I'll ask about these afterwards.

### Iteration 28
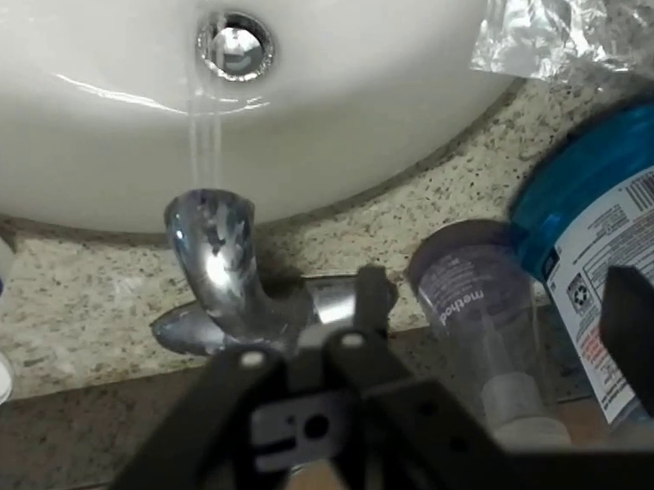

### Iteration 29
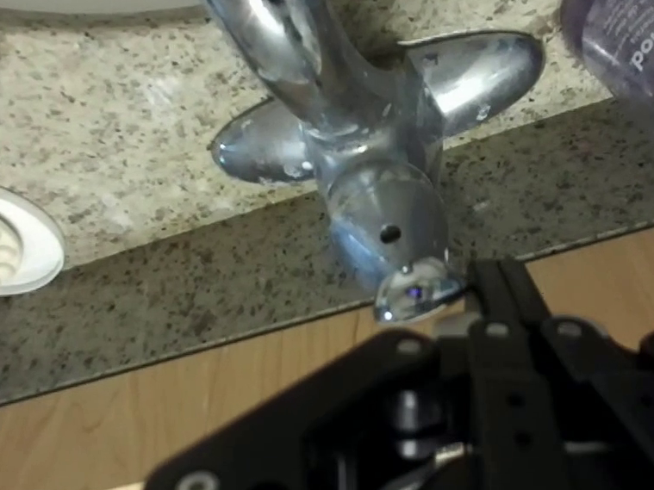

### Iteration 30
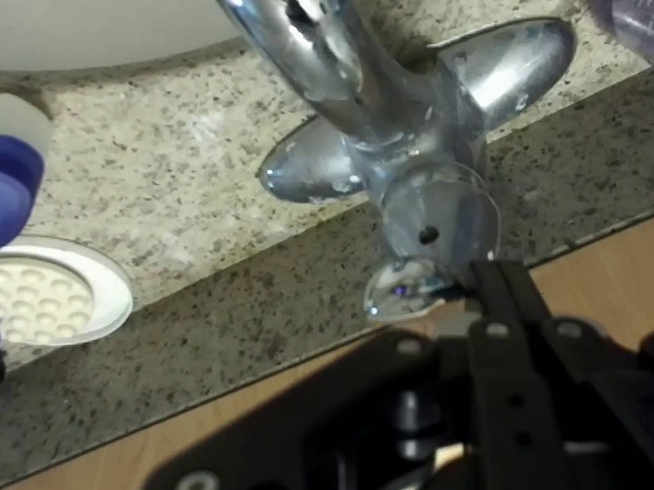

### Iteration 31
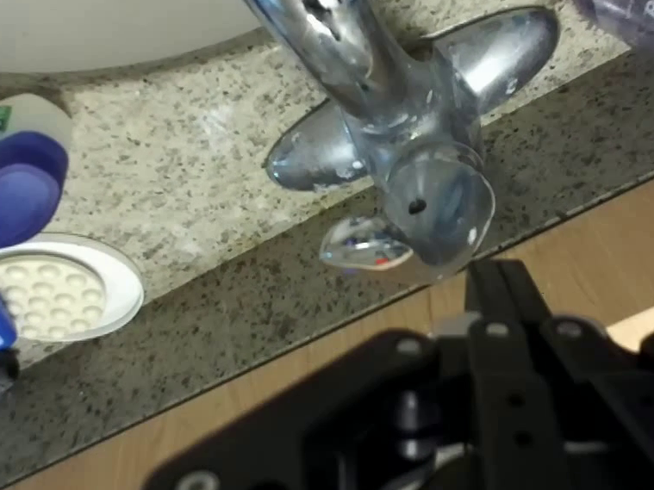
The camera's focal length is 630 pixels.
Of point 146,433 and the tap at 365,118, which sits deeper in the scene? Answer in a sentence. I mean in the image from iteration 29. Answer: The farther one is point 146,433.
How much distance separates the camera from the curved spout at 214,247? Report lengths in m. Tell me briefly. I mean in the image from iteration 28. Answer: 0.297m, roughly.
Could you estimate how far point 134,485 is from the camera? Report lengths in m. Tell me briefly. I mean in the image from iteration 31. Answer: 0.329m from the camera.
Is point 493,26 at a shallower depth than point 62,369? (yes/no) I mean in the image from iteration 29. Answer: yes
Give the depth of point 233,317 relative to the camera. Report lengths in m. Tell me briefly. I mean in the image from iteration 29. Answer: About 0.307m.
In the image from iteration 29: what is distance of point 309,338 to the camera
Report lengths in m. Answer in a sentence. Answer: It's 0.283m away.
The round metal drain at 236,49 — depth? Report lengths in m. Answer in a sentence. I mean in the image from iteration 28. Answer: It's 0.431m away.
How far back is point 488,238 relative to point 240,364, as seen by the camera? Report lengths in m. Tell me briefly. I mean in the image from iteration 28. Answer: 0.262m farther.
